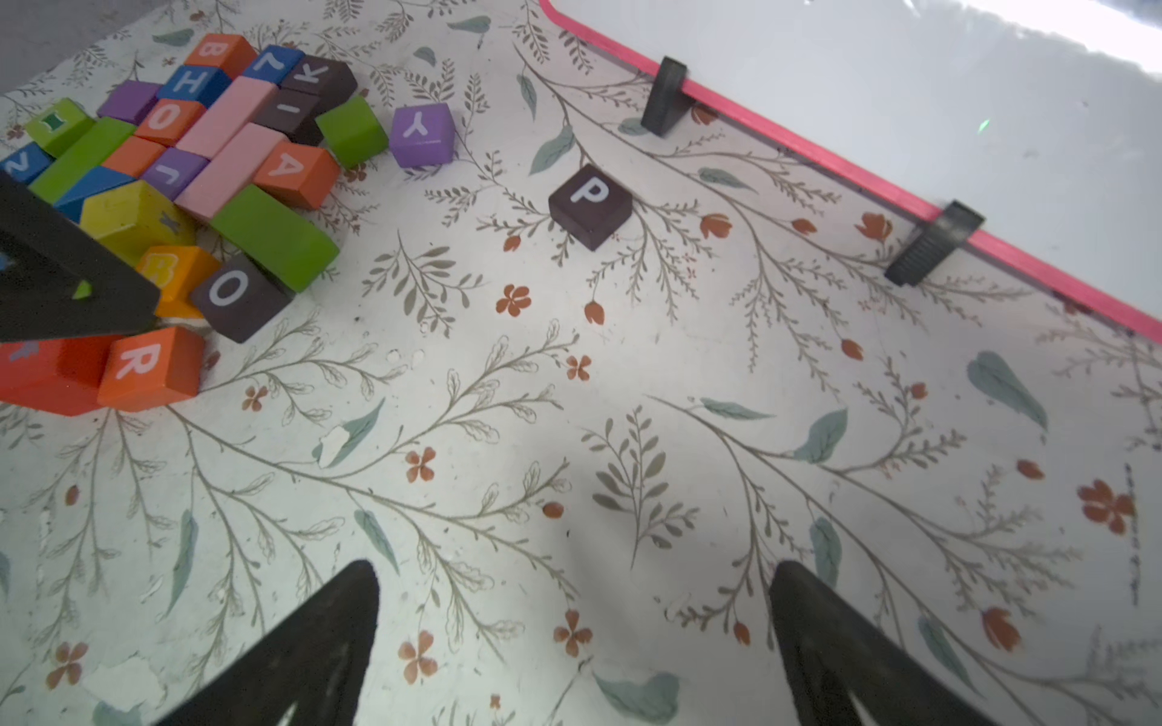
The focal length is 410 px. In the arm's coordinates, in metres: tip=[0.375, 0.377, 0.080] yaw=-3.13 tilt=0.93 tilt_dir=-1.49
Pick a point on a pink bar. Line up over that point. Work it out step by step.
Pink bar: pixel (227, 175)
Spot straight below the gripper: (591, 584)
Error right in the picture ≈ -0.198 m
Error up in the picture ≈ 0.182 m
Picture right, in the arm's axes = (cos(yaw), sin(yaw)) = (cos(-3.13), sin(-3.13)) = (-1.000, -0.012)
Picture up, in the arm's axes = (-sin(yaw), cos(yaw)) = (0.012, -1.000)
Move = error right · picture right + error up · picture up = -0.198 · (-1.000, -0.012) + 0.182 · (0.012, -1.000) = (0.200, -0.180) m
New position = tip + move = (0.375, 0.377) + (0.200, -0.180) = (0.575, 0.197) m
Distance to move = √(0.200² + (-0.180)²) = 0.269 m
Lined up to begin with (within 0.02 m)? 0.269 ≥ 0.02, so no
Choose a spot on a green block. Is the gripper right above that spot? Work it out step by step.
Green block: pixel (284, 243)
Spot straight below the gripper: (591, 584)
Error right in the picture ≈ -0.149 m
Error up in the picture ≈ 0.137 m
Picture right, in the arm's axes = (cos(yaw), sin(yaw)) = (cos(-3.13), sin(-3.13)) = (-1.000, -0.012)
Picture up, in the arm's axes = (-sin(yaw), cos(yaw)) = (0.012, -1.000)
Move = error right · picture right + error up · picture up = -0.149 · (-1.000, -0.012) + 0.137 · (0.012, -1.000) = (0.151, -0.135) m
New position = tip + move = (0.375, 0.377) + (0.151, -0.135) = (0.526, 0.242) m
Distance to move = √(0.151² + (-0.135)²) = 0.203 m
Lined up (within 0.02 m)? 0.203 ≥ 0.02, so no
